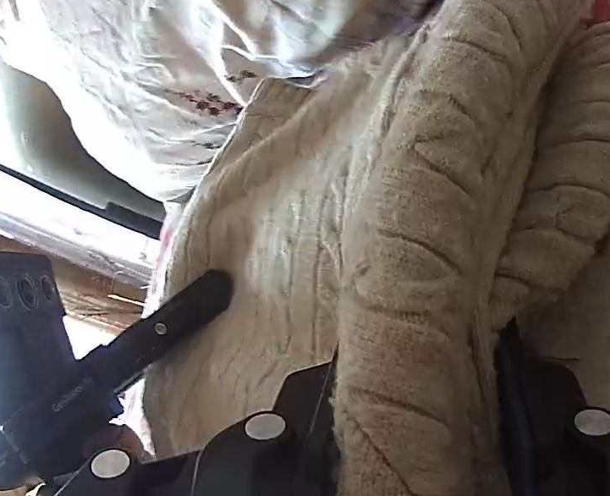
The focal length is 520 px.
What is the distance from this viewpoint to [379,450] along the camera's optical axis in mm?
79

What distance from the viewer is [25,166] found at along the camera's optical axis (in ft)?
2.894

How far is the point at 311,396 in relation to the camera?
3.67 inches

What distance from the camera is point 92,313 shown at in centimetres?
258.4

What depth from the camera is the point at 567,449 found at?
69 mm

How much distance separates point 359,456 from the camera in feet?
0.259

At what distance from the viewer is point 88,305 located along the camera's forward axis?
253.9 cm

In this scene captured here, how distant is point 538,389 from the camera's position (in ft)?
0.266

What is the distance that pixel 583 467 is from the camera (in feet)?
0.215

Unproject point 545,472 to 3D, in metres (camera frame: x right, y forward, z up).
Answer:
(0.034, 0.068, -0.035)
